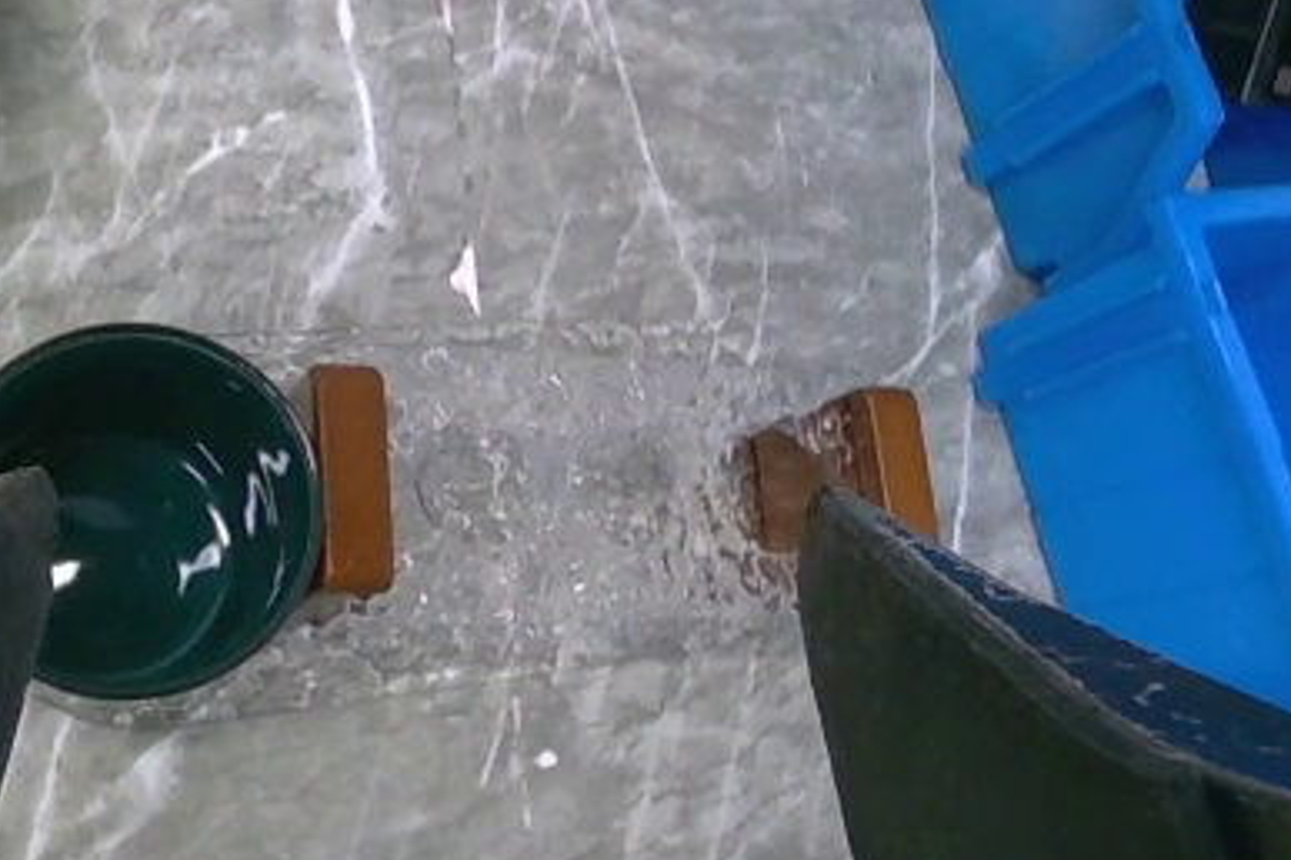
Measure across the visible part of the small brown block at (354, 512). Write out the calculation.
Actual size ≈ 5.8 cm
Opposite edges: (347, 367), (358, 593)
Apparent size = √((358 - 347)² + (593 - 367)²) = 226 px
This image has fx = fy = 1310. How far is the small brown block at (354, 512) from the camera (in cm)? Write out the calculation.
Distance = focal length × actual size / apparent size = 1310 × 5.8 / 226 = 33.6 cm
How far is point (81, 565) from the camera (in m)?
0.37
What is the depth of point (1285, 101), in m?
0.45
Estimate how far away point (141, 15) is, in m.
0.44
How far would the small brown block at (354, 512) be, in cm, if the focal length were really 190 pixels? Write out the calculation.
Distance = focal length × actual size / apparent size = 190 × 5.8 / 226 = 4.9 cm
